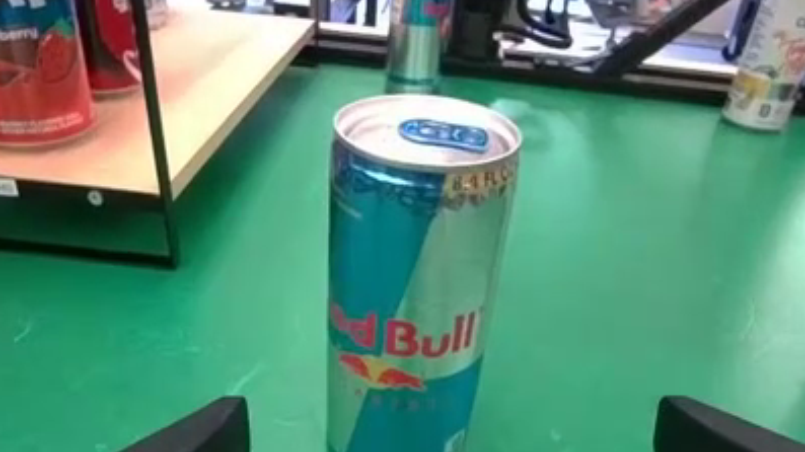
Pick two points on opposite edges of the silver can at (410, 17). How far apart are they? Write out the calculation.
Physical size ≈ 5.5 cm
Endpoints: (389, 16), (448, 19)
Size in the image = √((448 − 389)² + (19 − 16)²) = 59 px
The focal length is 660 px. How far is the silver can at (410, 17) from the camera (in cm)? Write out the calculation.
Distance from the camera = focal length × physical size / size in the image = 660 × 5.5 / 59 = 61.5 cm
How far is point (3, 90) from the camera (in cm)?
33.1
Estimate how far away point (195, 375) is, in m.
0.298
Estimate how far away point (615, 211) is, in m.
0.479
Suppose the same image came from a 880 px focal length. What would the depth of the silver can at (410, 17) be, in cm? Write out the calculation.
Distance from the camera = focal length × physical size / size in the image = 880 × 5.5 / 59 = 82.0 cm
